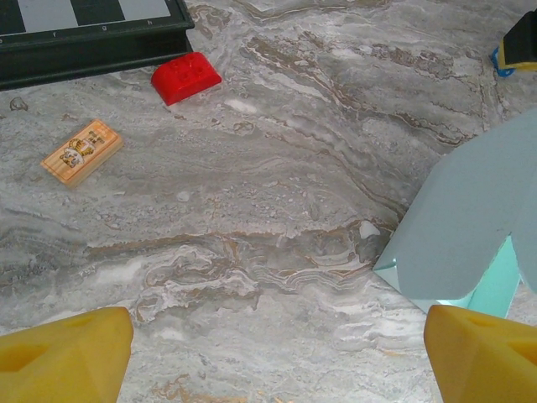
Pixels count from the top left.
**If a scanner read the photo column by column starting from the left, which would it reach first: the red block seen at <189, 75> or the small printed wooden tile seen at <94, 144>?**
the small printed wooden tile

**If the robot collected items in top-down order as shown in the photo, which of the red block seen at <189, 75> or the small printed wooden tile seen at <94, 144> would be collected earlier?**
the red block

**Which way should the wrist shift in the image, right or left, to go from hovering above the red block seen at <189, 75> to hovering above the small printed wooden tile seen at <94, 144>?**
left

**If this photo were rotated 180 degrees, which would then sit nearer the bottom edge, the red block seen at <189, 75> or the small printed wooden tile seen at <94, 144>?**
the red block

